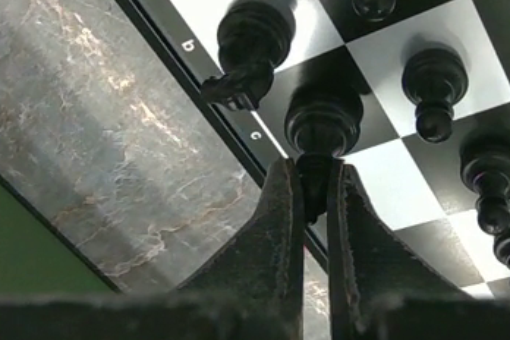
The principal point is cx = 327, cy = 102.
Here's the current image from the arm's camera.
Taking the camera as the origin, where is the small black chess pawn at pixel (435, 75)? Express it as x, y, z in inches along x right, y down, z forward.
[1.0, -0.2, 5.9]

